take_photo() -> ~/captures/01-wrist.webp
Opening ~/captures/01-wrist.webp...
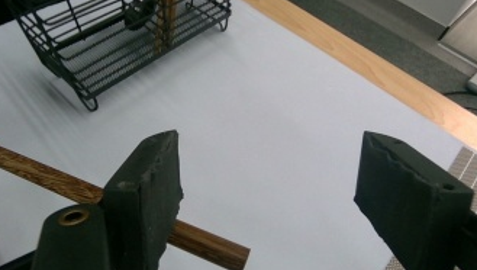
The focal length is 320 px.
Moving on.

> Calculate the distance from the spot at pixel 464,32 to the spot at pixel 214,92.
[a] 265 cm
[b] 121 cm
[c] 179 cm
[c] 179 cm
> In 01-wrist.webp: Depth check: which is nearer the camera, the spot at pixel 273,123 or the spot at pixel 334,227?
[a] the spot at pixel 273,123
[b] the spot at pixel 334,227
[b] the spot at pixel 334,227
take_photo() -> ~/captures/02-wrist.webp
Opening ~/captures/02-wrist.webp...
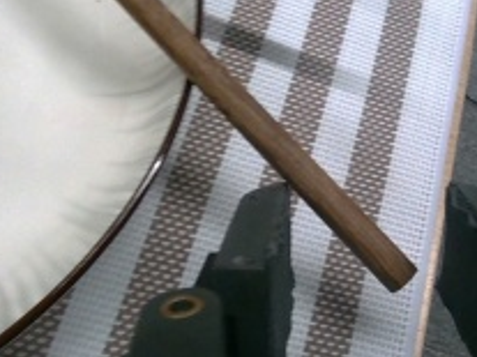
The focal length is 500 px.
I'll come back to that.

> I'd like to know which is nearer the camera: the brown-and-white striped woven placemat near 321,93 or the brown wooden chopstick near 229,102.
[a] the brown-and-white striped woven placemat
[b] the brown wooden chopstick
[b] the brown wooden chopstick
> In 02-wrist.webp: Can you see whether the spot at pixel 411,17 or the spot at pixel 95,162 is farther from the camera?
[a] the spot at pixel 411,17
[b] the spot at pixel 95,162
[a] the spot at pixel 411,17
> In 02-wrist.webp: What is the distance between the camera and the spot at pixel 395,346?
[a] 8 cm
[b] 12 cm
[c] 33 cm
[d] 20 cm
[b] 12 cm
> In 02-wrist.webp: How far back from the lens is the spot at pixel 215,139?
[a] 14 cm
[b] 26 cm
[a] 14 cm
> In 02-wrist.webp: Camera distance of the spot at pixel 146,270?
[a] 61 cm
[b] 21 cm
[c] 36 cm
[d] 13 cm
[d] 13 cm
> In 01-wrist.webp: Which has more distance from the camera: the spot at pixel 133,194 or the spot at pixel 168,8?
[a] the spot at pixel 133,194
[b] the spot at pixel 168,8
[b] the spot at pixel 168,8
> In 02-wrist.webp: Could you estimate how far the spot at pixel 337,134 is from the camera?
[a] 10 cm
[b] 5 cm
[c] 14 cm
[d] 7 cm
[c] 14 cm
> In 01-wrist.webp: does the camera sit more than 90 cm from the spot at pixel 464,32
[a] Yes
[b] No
[a] Yes
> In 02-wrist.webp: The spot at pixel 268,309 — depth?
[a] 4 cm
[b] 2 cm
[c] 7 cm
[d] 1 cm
[c] 7 cm
